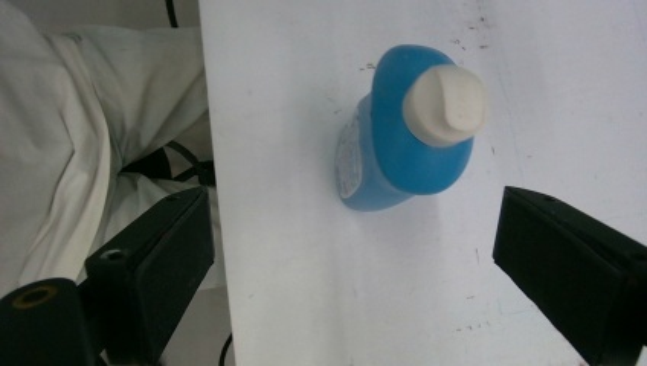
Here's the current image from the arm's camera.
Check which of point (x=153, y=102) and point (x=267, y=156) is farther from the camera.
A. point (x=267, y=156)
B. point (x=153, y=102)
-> B
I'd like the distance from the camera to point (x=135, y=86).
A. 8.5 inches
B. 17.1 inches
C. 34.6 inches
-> B
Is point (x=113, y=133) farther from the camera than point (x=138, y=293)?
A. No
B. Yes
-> B
